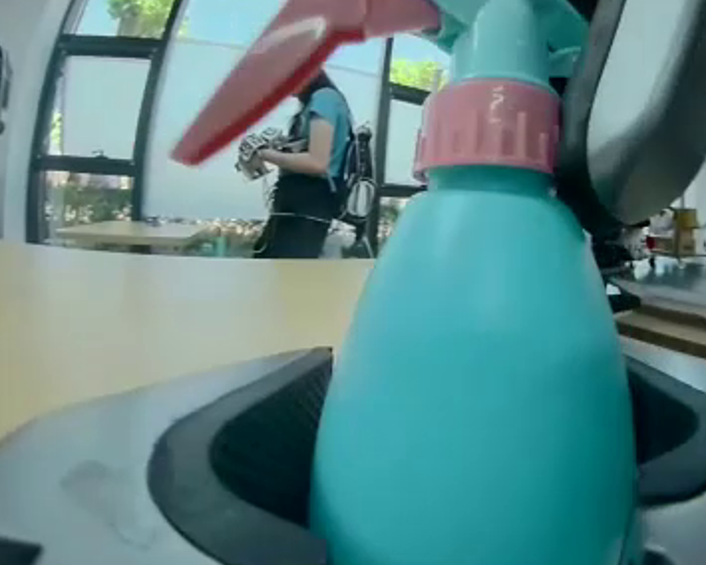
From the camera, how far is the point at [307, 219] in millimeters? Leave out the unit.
1163

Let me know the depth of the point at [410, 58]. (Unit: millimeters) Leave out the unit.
1998

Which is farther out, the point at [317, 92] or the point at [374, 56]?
point at [374, 56]

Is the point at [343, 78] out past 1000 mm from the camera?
yes

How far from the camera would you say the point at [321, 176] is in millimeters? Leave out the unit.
1114

